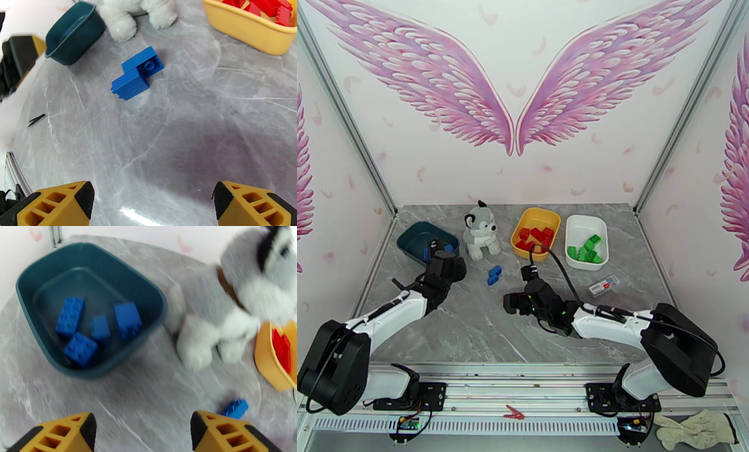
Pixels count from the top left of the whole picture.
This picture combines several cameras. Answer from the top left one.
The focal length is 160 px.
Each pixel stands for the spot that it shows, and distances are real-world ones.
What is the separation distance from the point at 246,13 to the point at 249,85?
0.086 m

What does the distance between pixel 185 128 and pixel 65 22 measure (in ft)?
1.645

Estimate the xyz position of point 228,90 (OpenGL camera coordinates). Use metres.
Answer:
(0.089, 0.028, -0.165)

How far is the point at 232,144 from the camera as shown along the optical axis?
0.146 metres

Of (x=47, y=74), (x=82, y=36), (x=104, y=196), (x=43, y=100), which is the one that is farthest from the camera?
(x=47, y=74)

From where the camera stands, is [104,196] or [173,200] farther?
[104,196]

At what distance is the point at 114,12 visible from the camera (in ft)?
0.710

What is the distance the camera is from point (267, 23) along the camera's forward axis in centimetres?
10.2

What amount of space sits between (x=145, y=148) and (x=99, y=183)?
85mm

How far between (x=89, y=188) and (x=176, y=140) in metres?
0.109

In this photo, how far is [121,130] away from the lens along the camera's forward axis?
0.664ft

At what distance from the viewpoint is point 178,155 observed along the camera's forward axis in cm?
16.5

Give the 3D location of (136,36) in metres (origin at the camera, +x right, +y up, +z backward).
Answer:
(-0.029, 0.140, -0.257)

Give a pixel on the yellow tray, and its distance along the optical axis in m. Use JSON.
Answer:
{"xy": [252, 31], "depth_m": 0.135}

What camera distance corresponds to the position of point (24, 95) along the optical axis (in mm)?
408

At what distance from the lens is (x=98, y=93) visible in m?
0.243

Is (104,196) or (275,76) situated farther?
(104,196)

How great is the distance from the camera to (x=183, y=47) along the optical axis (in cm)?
20.9
